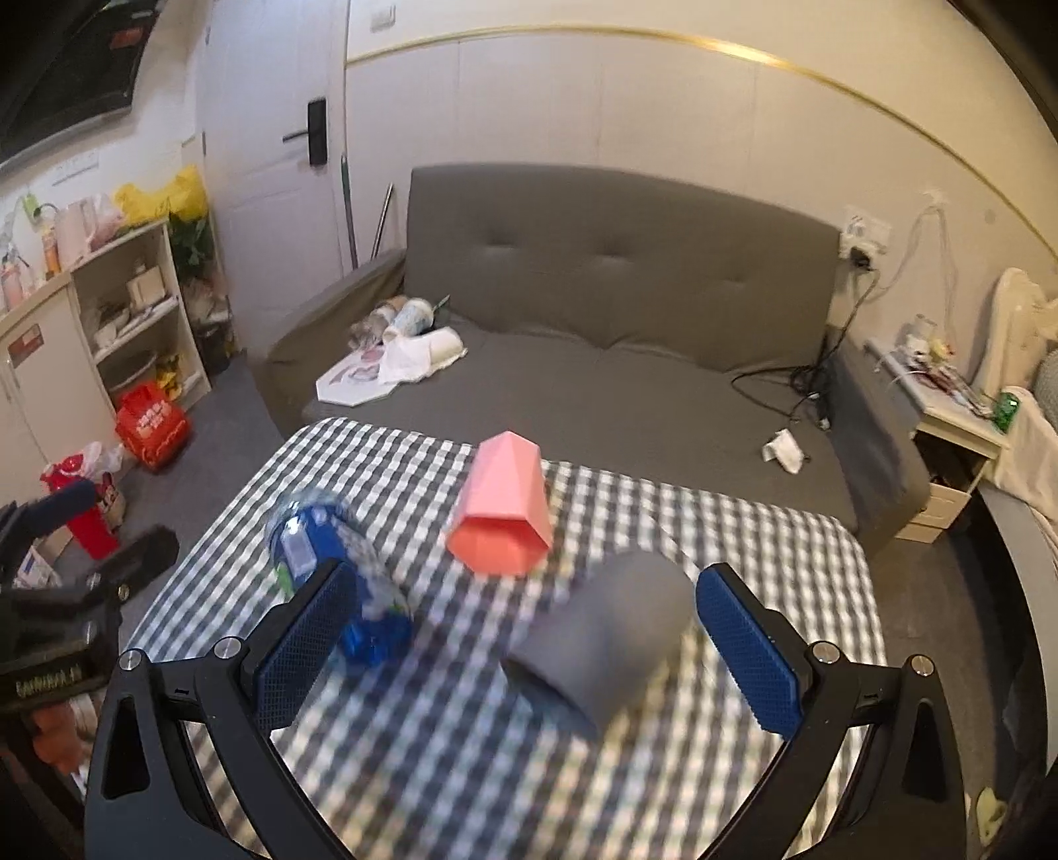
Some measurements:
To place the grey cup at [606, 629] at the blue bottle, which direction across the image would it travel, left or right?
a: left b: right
a
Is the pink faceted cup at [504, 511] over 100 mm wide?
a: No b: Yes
a
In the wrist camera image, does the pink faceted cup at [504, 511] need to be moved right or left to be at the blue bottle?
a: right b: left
b
